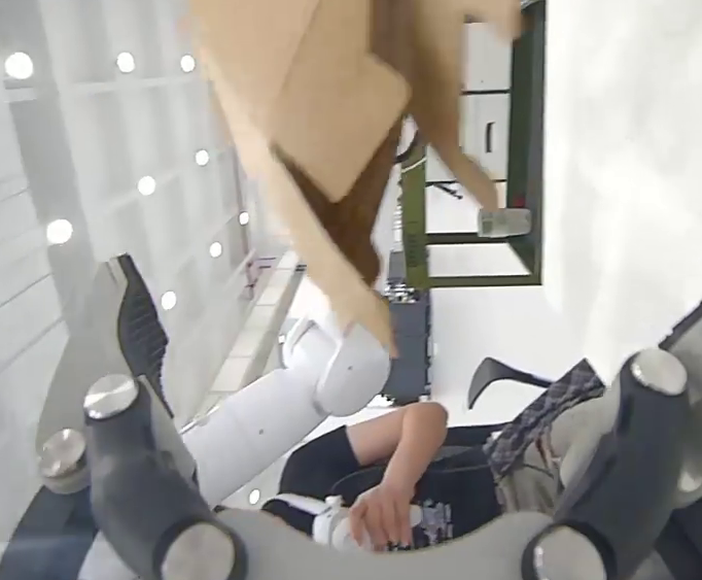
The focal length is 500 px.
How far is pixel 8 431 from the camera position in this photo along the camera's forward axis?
14.165 ft

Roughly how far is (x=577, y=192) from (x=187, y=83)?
678.1 centimetres

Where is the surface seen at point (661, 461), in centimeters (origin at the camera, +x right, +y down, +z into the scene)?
(4.4, 2.5, 6.8)

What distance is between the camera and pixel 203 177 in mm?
6668

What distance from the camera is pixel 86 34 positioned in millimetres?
4772

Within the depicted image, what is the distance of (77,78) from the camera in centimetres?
471.3

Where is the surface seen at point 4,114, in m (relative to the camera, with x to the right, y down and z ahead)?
(-2.906, -1.438, 4.144)

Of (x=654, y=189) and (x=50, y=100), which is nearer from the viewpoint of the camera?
(x=654, y=189)

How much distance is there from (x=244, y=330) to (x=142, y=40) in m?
3.89

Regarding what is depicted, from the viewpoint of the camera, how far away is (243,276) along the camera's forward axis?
739.2 centimetres

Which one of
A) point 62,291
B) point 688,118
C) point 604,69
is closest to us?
point 688,118

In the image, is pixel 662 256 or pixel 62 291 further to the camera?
pixel 62 291

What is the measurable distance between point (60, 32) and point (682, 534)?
5.76m

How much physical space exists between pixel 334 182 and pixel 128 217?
229.66 inches

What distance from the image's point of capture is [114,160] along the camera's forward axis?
17.170ft

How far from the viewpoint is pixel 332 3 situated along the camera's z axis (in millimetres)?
142

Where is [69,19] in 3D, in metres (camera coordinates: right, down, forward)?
(-2.710, -2.543, 4.577)

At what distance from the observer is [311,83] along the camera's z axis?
158 mm

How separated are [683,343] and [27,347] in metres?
5.16

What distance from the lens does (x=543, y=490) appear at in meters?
0.77

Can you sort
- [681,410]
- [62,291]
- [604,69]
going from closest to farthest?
[681,410], [604,69], [62,291]

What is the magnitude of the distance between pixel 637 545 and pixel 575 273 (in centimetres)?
53.0

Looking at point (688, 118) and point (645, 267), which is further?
point (645, 267)
